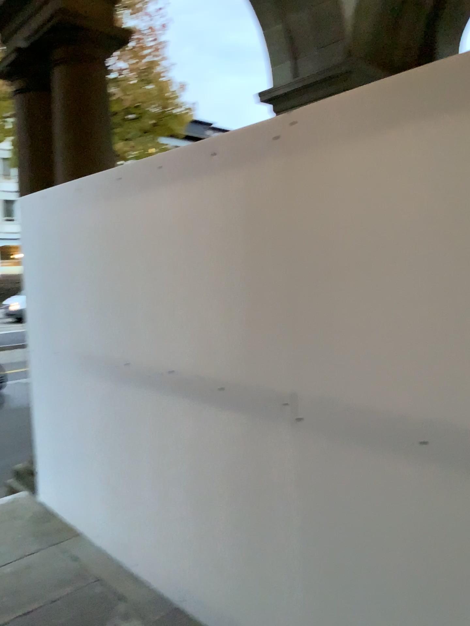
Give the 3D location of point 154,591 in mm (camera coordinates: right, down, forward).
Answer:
(-395, 1415, 2570)

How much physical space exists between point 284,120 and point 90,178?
1.48 metres

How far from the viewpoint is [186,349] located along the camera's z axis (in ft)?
7.73

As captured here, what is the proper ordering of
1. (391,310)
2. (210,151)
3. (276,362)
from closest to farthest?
(391,310) → (276,362) → (210,151)

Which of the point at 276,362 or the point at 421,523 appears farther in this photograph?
the point at 276,362

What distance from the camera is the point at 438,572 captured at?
1.50 meters

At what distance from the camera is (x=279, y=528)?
6.50 feet

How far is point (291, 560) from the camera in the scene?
194 centimetres

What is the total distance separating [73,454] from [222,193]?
218 cm

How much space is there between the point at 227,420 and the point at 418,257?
1.08 metres

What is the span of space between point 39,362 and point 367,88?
296 centimetres

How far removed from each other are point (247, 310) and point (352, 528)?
0.85m

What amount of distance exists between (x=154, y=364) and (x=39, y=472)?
1935mm

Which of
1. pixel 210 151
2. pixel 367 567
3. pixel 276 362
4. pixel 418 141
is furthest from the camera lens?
pixel 210 151

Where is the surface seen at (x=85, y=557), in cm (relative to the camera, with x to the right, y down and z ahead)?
(-81, 137, 283)

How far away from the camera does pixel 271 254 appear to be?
6.26 ft

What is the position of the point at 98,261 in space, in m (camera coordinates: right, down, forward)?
(-0.76, -0.25, 2.90)

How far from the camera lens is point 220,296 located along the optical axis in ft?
7.04

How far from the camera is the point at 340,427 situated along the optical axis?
5.69 feet

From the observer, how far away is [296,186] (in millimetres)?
1802

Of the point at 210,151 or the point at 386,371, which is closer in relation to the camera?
the point at 386,371

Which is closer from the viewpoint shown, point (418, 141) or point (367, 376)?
point (418, 141)

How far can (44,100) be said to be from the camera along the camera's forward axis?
12.3 feet
